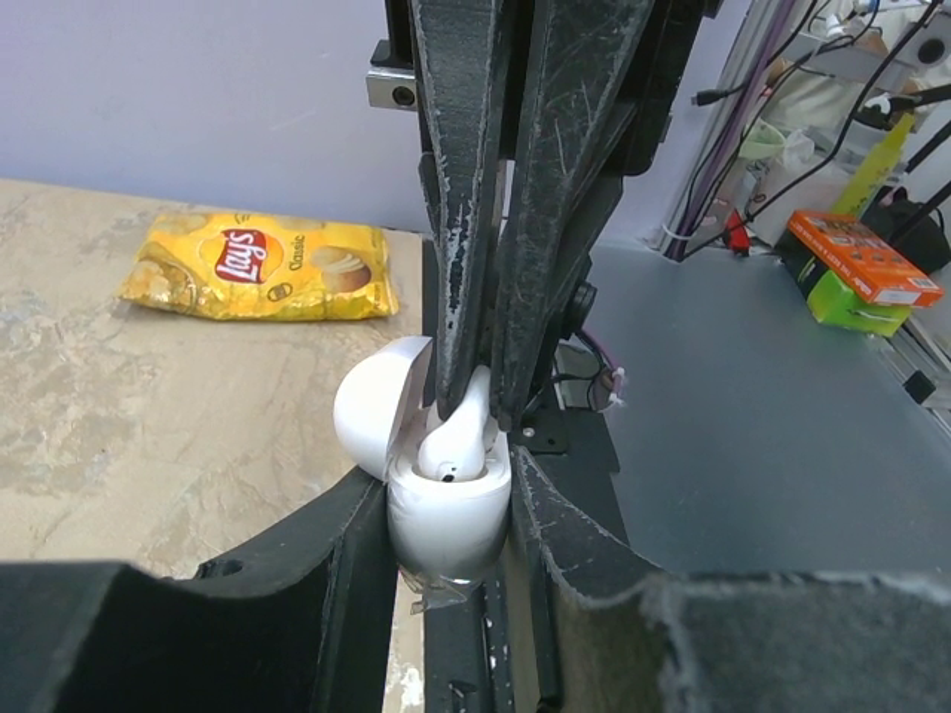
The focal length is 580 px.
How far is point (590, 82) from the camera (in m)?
0.094
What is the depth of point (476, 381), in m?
0.111
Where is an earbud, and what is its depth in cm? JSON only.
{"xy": [453, 449], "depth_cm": 10.8}
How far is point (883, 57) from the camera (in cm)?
68.1
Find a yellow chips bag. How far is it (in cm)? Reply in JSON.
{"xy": [219, 266], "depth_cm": 55.2}
